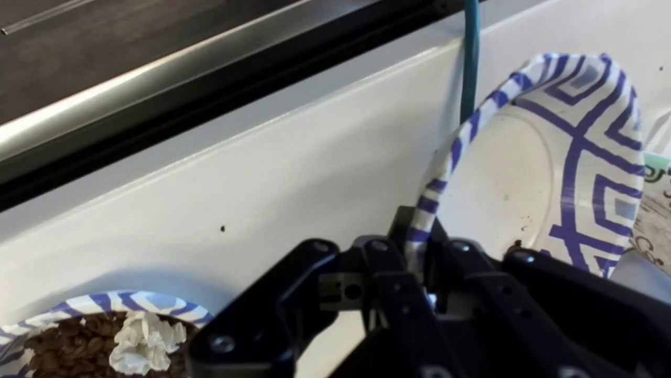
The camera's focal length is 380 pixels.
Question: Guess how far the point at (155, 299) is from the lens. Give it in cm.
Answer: ~21.7 cm.

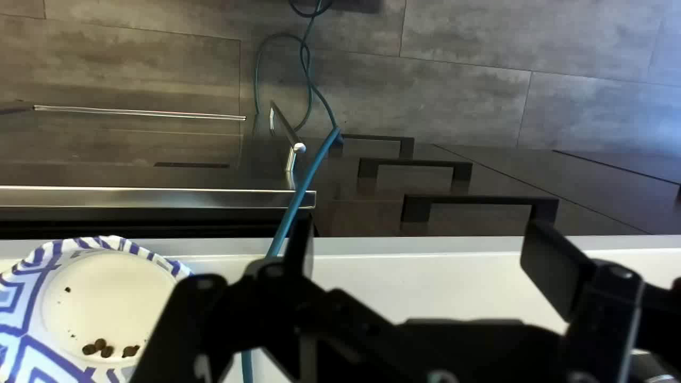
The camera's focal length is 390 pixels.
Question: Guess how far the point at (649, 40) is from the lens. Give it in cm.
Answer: ~129.5 cm.

